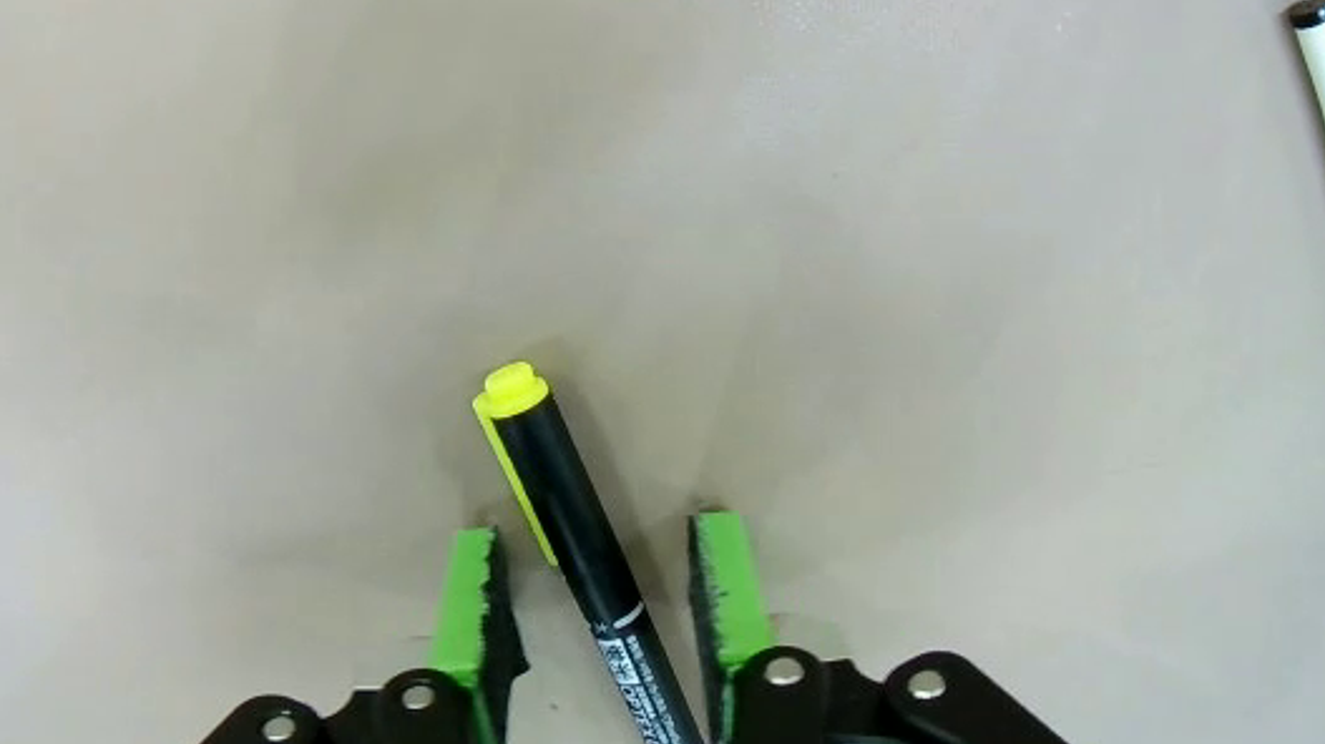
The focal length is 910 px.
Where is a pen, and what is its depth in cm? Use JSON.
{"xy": [519, 413], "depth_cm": 14.3}
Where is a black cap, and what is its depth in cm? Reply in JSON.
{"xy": [1306, 16], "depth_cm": 11.9}
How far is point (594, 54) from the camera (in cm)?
13.5
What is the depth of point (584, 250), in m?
0.145
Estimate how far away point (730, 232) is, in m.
0.143
